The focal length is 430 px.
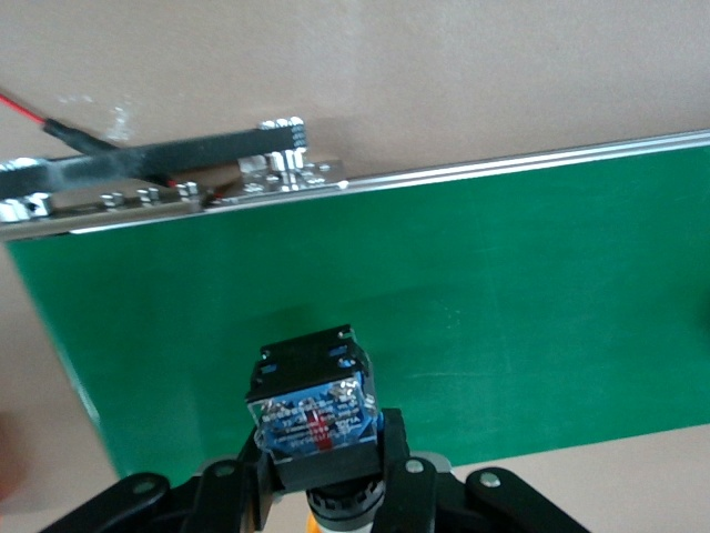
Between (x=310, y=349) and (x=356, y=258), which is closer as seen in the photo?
(x=310, y=349)

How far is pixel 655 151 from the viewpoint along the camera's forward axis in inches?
6.61

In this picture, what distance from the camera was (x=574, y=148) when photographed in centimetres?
23.3

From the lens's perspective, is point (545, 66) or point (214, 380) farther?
point (545, 66)

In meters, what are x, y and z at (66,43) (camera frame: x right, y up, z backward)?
(-0.133, 0.103, -0.193)

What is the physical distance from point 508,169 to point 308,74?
4.23 inches

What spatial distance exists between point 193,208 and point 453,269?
0.346 ft

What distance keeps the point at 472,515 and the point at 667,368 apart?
0.162m

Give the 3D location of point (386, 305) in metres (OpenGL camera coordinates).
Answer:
(0.012, -0.015, -0.182)

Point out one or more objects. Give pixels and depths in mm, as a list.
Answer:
- blue-bodied button (316, 404): 125 mm
- green belt (500, 299): 186 mm

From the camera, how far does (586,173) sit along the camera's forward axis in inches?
6.63

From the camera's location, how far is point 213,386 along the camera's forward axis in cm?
19.1

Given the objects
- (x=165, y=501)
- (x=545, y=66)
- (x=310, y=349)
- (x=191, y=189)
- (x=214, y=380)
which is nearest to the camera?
(x=165, y=501)

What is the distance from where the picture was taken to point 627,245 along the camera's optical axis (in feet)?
0.597

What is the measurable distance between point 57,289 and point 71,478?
19.6cm

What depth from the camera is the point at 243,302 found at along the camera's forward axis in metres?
0.176

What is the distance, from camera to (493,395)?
204mm

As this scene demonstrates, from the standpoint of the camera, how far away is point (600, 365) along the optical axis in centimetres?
20.4
